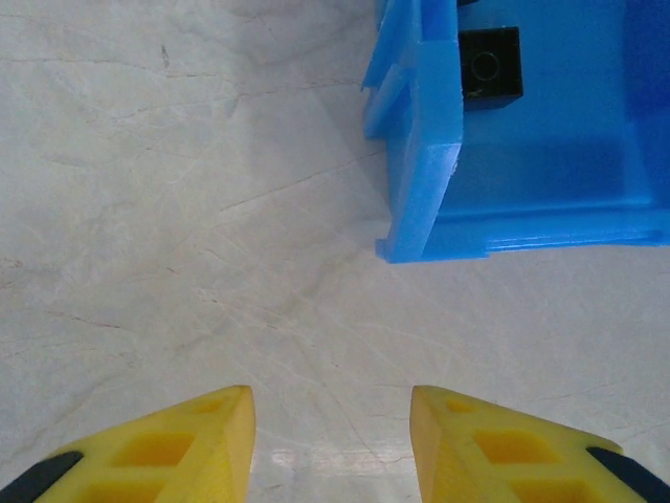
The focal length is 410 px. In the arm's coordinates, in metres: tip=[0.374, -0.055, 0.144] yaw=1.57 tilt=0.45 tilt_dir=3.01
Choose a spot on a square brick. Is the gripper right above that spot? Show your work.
Square brick: at (490, 65)
Spot straight below the gripper: (315, 318)
Error right in the image ~ 0.081 m
Error up in the image ~ 0.121 m
Image right, in the arm's axes = (cos(yaw), sin(yaw)) = (cos(1.57), sin(1.57)) = (0.001, 1.000)
Image up, in the arm's axes = (-sin(yaw), cos(yaw)) = (-1.000, 0.001)
Move = error right * image right + error up * image up = 0.081 * (0.001, 1.000) + 0.121 * (-1.000, 0.001) = (-0.121, 0.081) m
Goal = tip + move = (0.374, -0.055) + (-0.121, 0.081) = (0.253, 0.026) m
Distance to move = sqrt((-0.121)**2 + 0.081**2) = 0.146 m
Lined up (within 0.02 m)? 0.146 >= 0.02, so no
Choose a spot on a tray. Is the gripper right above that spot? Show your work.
Tray: at (429, 136)
Spot straight below the gripper: (315, 318)
Error right in the image ~ 0.026 m
Error up in the image ~ 0.064 m
Image right, in the arm's axes = (cos(yaw), sin(yaw)) = (cos(1.57), sin(1.57)) = (0.001, 1.000)
Image up, in the arm's axes = (-sin(yaw), cos(yaw)) = (-1.000, 0.001)
Move = error right * image right + error up * image up = 0.026 * (0.001, 1.000) + 0.064 * (-1.000, 0.001) = (-0.064, 0.026) m
Goal = tip + move = (0.374, -0.055) + (-0.064, 0.026) = (0.310, -0.029) m
Distance to move = sqrt((-0.064)**2 + 0.026**2) = 0.069 m
Lined up (within 0.02 m)? 0.069 >= 0.02, so no
